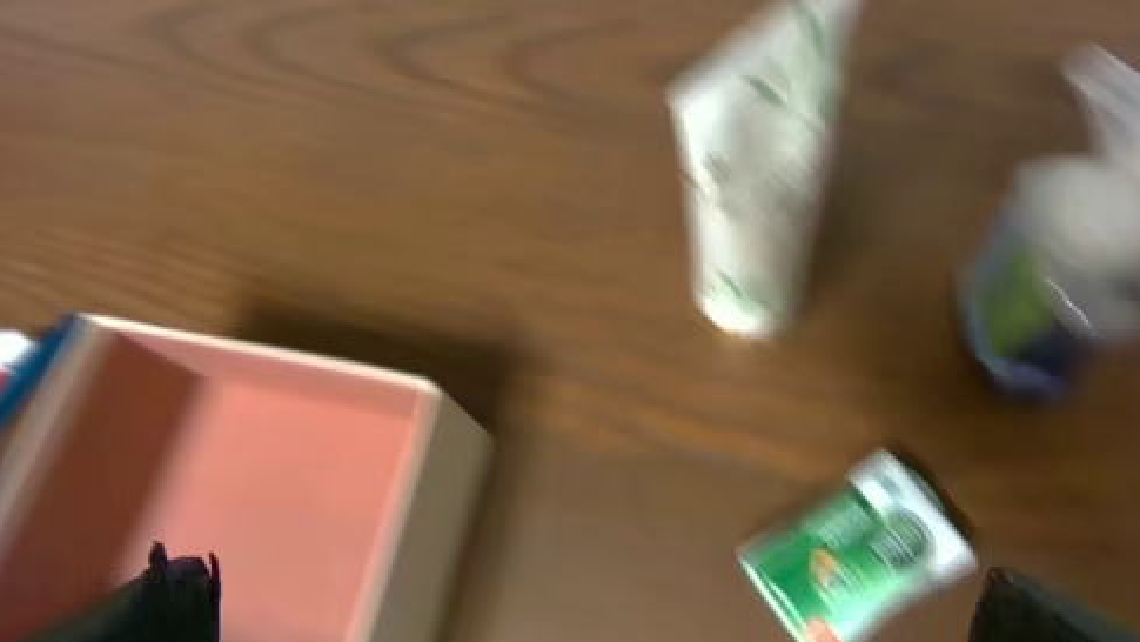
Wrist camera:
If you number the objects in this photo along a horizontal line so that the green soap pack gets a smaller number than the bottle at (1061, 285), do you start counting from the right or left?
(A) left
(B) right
(A)
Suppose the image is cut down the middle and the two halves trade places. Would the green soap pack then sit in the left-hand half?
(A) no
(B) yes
(B)
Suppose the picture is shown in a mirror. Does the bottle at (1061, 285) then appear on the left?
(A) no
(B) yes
(B)
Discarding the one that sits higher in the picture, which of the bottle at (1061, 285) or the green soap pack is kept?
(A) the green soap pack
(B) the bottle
(A)
